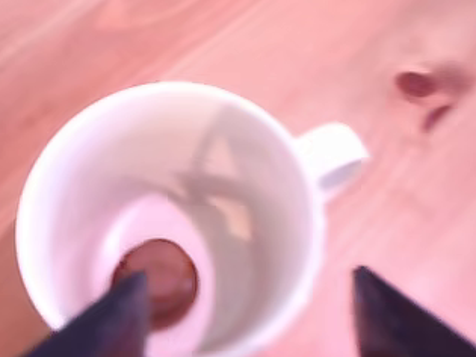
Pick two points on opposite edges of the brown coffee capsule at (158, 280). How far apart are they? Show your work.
Actual size ≈ 3.0 cm
Edges: (133, 249), (186, 313)
Size in pixels = √((186 - 133)² + (313 - 249)²) = 83 px
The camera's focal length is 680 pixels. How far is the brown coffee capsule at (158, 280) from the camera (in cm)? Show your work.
Depth = focal length × actual size / size in pixels = 680 × 3.0 / 83 = 24.6 cm
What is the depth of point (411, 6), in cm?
30.4
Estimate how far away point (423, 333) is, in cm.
9.9
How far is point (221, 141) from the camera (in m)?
0.20
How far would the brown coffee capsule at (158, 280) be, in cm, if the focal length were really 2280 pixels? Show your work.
Depth = focal length × actual size / size in pixels = 2280 × 3.0 / 83 = 82.4 cm
